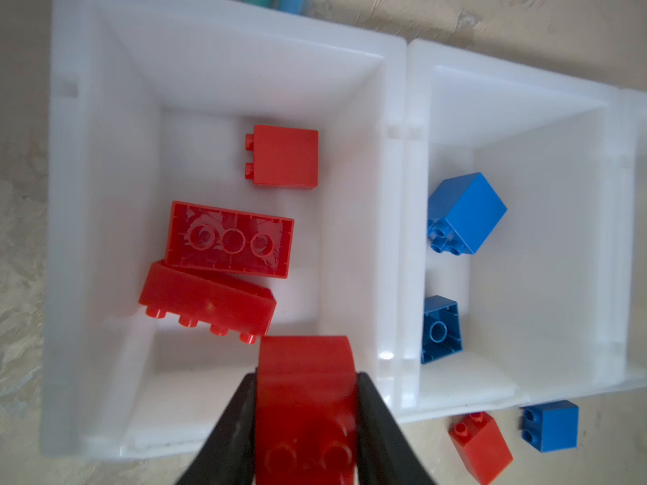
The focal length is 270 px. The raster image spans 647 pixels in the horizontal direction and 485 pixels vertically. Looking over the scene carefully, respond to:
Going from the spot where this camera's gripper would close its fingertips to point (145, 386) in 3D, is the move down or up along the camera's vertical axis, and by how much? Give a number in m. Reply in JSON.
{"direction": "down", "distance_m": 0.022}

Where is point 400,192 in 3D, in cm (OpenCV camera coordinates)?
(3.0, -1.9, 11.1)

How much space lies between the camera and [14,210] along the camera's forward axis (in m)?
0.14

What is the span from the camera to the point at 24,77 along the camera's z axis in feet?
0.44

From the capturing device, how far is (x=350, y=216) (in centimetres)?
13.5

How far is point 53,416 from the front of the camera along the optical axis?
0.08 m

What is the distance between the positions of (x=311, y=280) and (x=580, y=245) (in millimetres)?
147

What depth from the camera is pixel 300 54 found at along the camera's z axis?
103 millimetres

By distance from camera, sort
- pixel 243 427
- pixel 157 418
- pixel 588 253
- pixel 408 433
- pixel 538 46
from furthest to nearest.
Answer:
pixel 538 46, pixel 408 433, pixel 588 253, pixel 157 418, pixel 243 427

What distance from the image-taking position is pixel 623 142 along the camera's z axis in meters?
0.14

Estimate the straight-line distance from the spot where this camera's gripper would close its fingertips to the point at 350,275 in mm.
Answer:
54

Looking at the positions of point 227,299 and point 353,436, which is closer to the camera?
point 353,436

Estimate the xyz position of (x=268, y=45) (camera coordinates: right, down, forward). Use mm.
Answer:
(-21, -69, 99)

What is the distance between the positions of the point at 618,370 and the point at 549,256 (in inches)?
2.33

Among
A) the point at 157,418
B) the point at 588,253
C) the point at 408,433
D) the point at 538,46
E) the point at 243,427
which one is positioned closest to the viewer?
the point at 243,427

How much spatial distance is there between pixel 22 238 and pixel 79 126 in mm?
109

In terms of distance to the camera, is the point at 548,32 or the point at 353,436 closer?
the point at 353,436

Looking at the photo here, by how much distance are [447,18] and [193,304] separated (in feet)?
0.84

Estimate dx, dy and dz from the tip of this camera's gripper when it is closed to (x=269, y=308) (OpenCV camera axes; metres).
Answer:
(-0.023, -0.016, 0.046)

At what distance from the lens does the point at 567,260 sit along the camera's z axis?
156 mm

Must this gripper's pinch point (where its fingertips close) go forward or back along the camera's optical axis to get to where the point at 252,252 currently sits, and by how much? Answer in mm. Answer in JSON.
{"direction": "forward", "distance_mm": 52}

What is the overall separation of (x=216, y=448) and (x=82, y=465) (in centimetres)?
16.2

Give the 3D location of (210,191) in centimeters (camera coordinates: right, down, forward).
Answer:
(-6.8, -2.9, 16.0)

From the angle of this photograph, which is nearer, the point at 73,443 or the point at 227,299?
the point at 73,443

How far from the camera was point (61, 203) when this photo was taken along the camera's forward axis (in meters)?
0.08

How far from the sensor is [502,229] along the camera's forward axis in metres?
0.19

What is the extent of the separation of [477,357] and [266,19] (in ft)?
0.76
